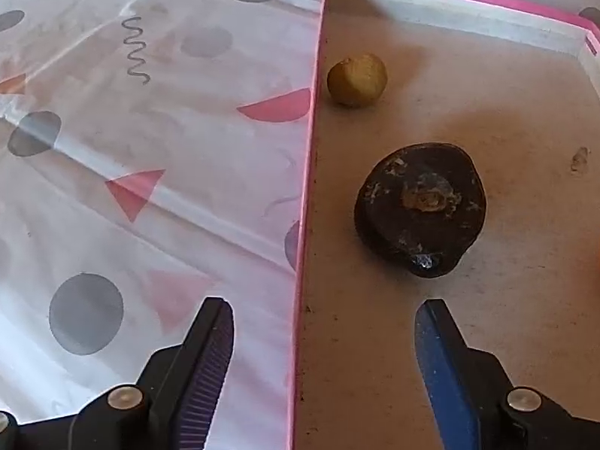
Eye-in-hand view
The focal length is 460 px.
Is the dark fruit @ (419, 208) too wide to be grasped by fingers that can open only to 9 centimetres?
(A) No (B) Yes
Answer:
A
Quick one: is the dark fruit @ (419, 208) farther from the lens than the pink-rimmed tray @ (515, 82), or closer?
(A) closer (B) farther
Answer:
A
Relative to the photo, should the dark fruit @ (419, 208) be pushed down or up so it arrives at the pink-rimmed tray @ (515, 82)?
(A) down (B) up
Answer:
B
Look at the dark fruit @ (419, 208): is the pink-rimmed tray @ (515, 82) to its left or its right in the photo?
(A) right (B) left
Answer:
A
